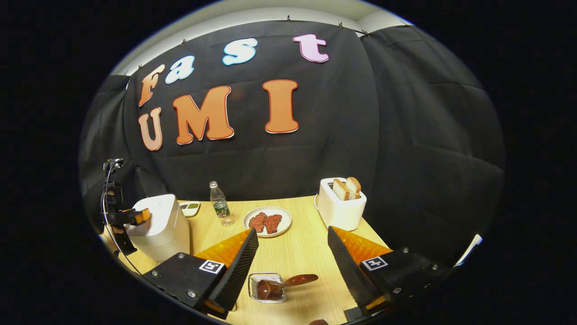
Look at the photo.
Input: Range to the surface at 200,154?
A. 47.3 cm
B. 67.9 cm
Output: B.
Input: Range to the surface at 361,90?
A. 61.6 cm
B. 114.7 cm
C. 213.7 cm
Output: A.
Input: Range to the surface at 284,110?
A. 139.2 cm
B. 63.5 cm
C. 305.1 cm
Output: B.
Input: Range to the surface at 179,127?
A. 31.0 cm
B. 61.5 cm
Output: B.
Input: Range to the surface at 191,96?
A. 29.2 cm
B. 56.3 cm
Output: B.
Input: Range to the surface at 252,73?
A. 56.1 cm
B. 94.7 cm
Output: A.
